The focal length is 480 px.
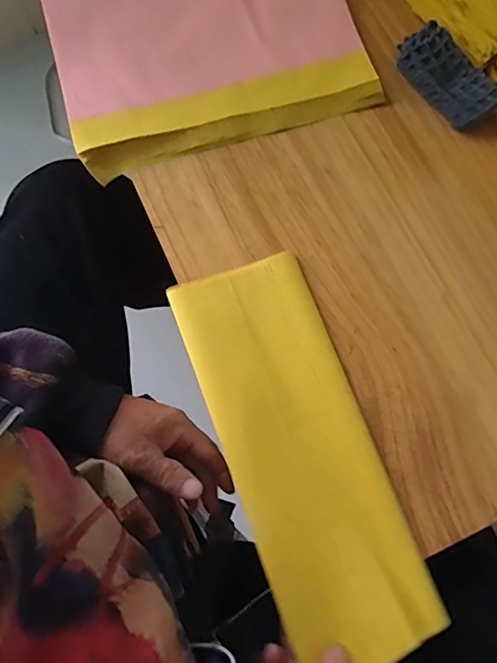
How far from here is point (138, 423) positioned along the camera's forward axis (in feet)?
1.145

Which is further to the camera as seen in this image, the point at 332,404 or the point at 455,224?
the point at 455,224

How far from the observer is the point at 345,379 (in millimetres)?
412

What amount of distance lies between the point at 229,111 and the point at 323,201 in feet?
0.407

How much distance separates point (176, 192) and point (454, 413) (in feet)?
1.040

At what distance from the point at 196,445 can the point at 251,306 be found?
0.126m

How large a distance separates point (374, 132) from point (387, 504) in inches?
13.59

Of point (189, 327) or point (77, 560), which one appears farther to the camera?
point (189, 327)

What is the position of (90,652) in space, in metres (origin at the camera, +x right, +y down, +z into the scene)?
(-0.072, 0.148, 0.223)

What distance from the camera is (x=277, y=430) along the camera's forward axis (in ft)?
1.276

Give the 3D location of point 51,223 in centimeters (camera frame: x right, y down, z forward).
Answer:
(-20.2, -11.1, 49.9)

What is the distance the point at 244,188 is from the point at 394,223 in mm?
144

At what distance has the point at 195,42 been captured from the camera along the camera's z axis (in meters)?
0.488

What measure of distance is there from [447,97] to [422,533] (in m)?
0.400

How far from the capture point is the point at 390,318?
429 mm

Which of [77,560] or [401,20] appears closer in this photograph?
[77,560]

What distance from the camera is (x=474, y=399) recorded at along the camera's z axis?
409mm

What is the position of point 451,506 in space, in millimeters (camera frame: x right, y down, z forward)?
(165, 142, 388)

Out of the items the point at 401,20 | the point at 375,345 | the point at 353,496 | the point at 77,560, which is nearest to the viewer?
the point at 77,560

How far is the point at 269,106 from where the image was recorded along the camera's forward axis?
46.6 cm

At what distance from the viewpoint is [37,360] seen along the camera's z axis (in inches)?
12.94

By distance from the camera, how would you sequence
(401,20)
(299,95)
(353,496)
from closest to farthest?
(353,496) → (299,95) → (401,20)

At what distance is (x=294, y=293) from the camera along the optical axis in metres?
0.424
